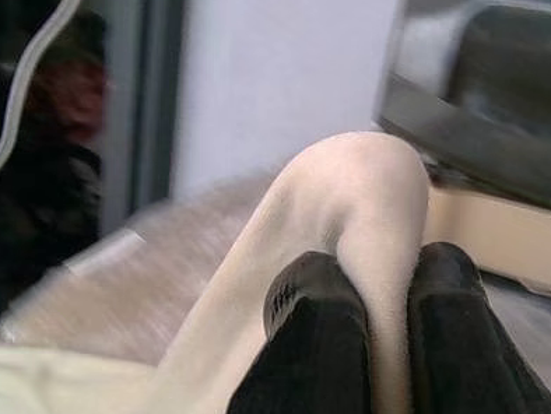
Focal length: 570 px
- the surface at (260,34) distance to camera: 72.7 centimetres.
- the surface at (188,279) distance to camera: 28.4 centimetres.
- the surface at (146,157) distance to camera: 82.9 centimetres.
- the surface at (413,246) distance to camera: 8.6 centimetres.
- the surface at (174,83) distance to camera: 79.9 centimetres.
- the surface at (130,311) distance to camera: 27.0 centimetres.
